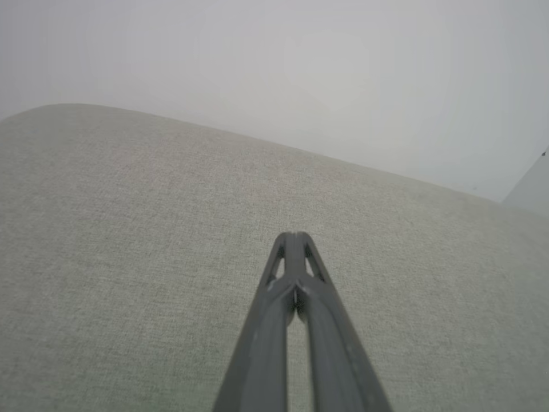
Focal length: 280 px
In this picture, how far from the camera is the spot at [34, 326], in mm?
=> Maybe 171 mm.
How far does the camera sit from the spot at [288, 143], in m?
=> The depth is 0.646 m.
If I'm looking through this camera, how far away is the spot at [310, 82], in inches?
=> 22.4 in from the camera.
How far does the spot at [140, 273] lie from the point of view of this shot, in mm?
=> It's roughly 210 mm from the lens.
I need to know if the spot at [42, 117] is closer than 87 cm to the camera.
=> Yes.
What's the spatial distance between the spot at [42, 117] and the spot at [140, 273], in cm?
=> Best guess: 31.5 cm.
